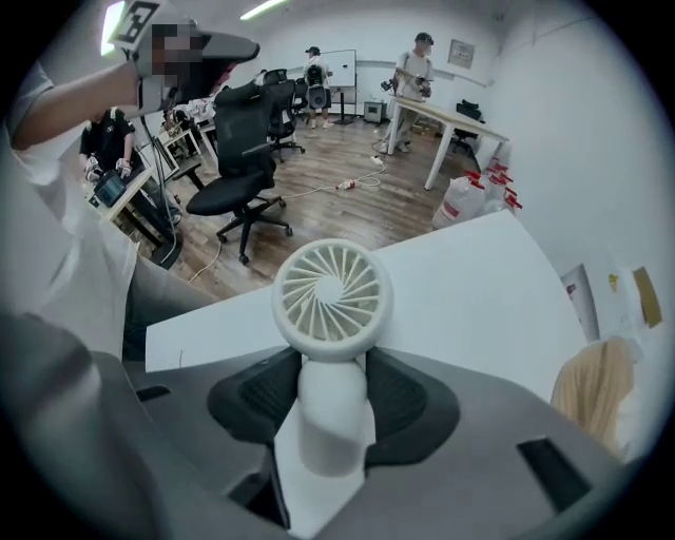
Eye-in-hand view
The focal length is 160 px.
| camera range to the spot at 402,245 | 16.4 cm. |
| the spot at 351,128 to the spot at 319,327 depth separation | 256.3 cm. |
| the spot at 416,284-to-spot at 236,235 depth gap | 113.7 cm. |
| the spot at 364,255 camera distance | 9.1 cm. |
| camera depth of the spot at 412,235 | 118.8 cm. |
